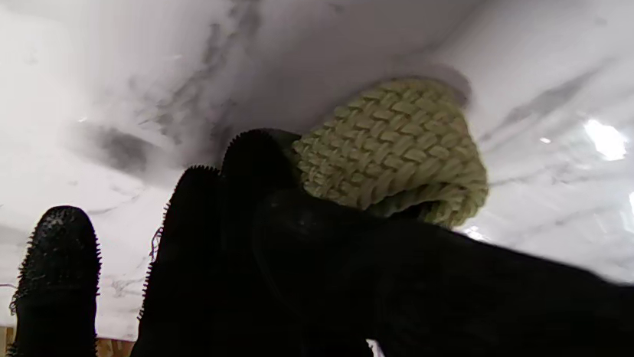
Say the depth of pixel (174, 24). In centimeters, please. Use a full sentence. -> Pixel (174, 24) lies at roughly 9.2cm from the camera.
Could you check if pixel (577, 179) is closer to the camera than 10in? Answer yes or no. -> Yes.
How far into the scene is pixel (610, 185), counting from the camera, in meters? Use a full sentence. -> In camera coordinates, pixel (610, 185) has a depth of 0.186m.
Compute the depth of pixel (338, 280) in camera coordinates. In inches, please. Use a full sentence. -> In camera coordinates, pixel (338, 280) has a depth of 2.8in.
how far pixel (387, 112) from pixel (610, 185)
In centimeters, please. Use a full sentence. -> Taking depth into account, pixel (387, 112) and pixel (610, 185) are 12.5cm apart.
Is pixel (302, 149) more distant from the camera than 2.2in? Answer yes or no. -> Yes.
